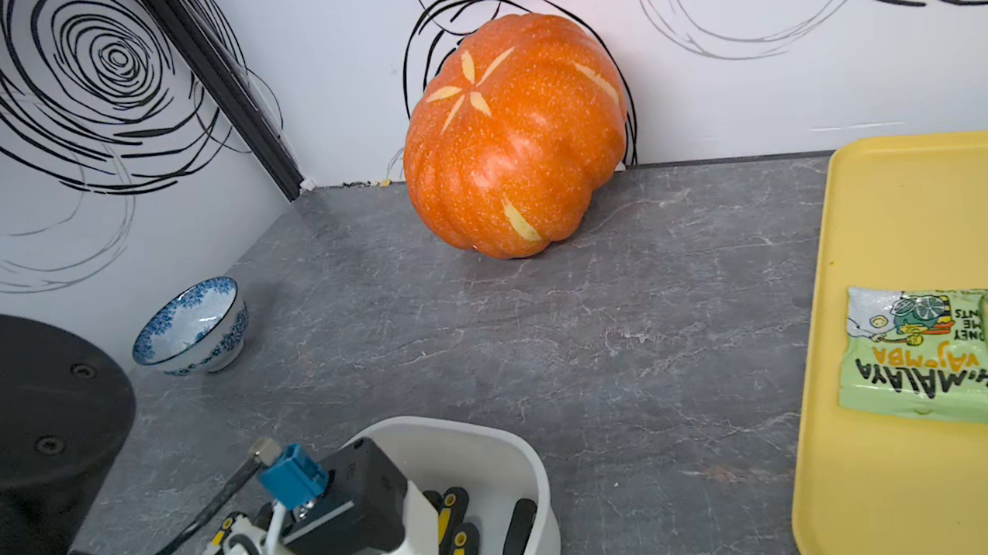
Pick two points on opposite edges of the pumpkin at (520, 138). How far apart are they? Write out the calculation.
True size ≈ 19.1 cm
Endpoints: (432, 80), (595, 188)
Size in the image = √((595 − 432)² + (188 − 80)²) = 196 px
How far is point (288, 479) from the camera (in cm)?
16.1
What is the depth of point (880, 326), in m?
0.349
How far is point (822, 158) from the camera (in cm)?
49.1
